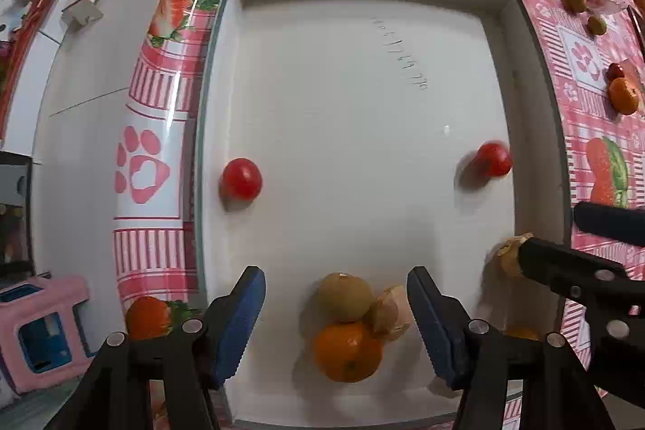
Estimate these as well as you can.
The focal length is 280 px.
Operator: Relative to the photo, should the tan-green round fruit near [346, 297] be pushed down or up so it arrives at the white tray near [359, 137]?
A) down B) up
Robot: B)
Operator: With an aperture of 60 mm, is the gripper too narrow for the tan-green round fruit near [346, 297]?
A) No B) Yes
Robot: A)
